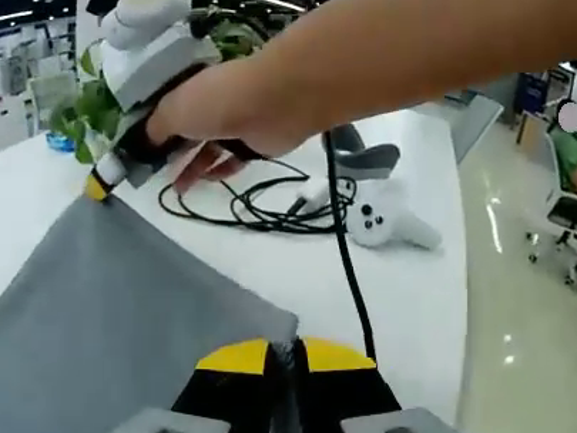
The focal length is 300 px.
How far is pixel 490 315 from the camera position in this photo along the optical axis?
132.0cm

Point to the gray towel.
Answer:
(80, 326)

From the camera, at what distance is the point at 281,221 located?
1.347 ft

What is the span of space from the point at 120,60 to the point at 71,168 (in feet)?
1.659

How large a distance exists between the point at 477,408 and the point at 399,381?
1176 millimetres

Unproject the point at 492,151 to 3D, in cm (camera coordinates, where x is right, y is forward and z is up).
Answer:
(311.5, 378.8, 96.1)

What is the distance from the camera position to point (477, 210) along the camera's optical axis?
2.298 meters

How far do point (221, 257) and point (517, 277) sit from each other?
2.037 m

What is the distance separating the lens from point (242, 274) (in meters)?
0.329

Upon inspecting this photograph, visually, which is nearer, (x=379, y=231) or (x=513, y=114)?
(x=379, y=231)

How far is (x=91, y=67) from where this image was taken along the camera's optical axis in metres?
0.422

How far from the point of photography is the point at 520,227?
6.821ft

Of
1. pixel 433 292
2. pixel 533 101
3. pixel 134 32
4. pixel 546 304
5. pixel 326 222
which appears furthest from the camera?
pixel 533 101

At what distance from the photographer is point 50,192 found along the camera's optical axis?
43.2cm

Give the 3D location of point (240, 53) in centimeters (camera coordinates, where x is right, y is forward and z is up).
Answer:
(-9.6, 51.3, 31.0)

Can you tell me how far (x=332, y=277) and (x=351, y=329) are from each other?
0.075 metres

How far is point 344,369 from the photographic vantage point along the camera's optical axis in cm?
8.7

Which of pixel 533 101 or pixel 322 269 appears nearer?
pixel 322 269
